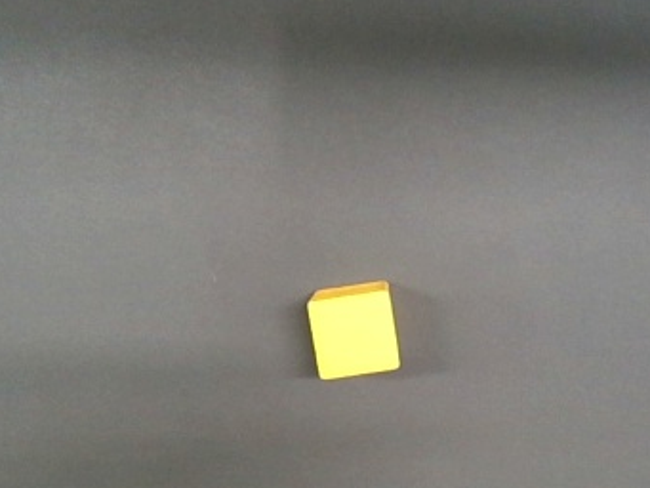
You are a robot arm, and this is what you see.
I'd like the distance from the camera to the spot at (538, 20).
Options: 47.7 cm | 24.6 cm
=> 47.7 cm
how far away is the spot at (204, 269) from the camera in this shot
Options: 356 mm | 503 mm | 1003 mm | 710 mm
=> 503 mm
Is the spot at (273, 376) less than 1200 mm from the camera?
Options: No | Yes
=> Yes
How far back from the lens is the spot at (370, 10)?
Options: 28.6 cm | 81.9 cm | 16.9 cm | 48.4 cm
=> 48.4 cm
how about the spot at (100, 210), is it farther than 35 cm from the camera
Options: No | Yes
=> Yes
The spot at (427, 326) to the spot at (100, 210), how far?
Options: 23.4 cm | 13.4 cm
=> 23.4 cm
